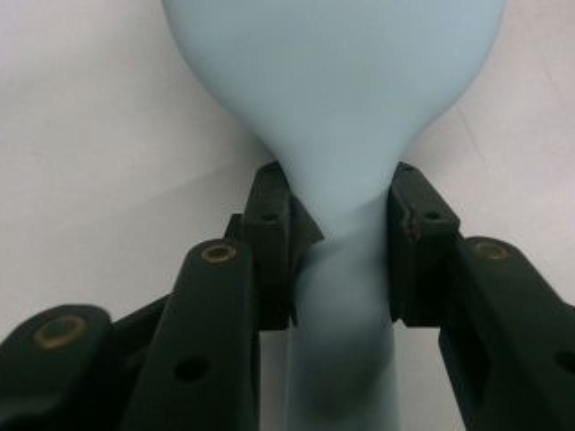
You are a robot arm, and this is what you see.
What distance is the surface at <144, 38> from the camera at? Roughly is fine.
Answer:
4 inches
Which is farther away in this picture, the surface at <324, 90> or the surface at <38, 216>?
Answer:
the surface at <38, 216>
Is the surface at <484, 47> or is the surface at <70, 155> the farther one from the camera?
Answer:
the surface at <70, 155>
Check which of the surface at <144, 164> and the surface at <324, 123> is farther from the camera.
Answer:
the surface at <144, 164>
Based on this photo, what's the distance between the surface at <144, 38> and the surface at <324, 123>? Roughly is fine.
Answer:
3 inches
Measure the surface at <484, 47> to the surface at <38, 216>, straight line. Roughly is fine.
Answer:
5 inches
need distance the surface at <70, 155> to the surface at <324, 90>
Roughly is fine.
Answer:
3 inches
